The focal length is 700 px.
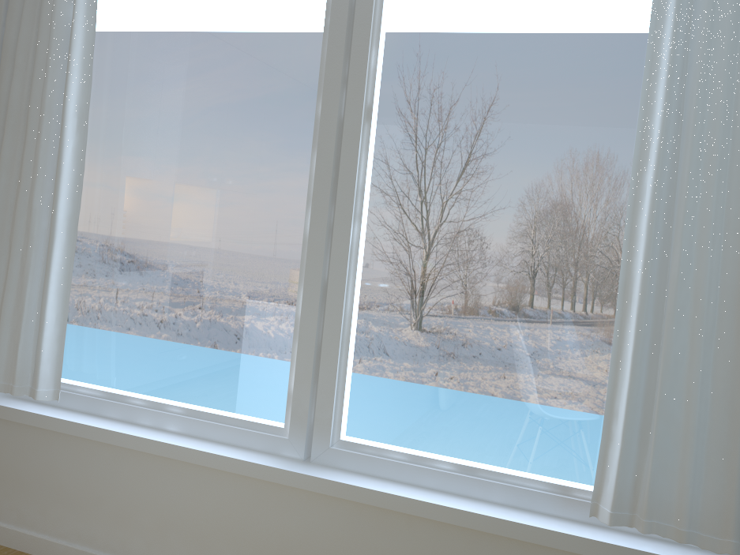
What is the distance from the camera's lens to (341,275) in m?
2.36

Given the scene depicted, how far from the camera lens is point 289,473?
2.32 metres

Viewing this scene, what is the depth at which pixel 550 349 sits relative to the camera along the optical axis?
85.5 inches

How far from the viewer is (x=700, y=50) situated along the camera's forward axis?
6.02 ft

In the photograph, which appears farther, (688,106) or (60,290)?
(60,290)

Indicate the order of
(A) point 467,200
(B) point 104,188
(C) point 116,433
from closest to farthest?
(A) point 467,200
(C) point 116,433
(B) point 104,188

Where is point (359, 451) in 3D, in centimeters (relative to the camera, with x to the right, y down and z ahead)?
(-3, 58, 238)

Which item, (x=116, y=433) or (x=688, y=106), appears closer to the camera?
(x=688, y=106)

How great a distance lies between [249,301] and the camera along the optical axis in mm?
2511

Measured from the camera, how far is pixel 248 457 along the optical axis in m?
2.41

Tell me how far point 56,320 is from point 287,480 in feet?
3.47

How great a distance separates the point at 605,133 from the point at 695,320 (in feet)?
2.03

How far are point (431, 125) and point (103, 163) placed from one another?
1.32m

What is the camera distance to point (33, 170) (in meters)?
2.59

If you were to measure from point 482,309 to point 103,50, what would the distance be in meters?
1.77

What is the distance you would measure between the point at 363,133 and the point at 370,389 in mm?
863

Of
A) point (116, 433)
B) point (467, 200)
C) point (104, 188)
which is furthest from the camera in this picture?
point (104, 188)

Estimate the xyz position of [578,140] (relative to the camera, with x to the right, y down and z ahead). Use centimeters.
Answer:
(64, -42, 212)

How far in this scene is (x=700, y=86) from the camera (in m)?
1.83

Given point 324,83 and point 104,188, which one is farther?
point 104,188

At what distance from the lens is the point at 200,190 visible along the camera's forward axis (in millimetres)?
2566

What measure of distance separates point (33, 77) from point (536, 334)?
2033 mm

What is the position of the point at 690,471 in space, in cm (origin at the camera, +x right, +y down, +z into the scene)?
(83, 50, 185)
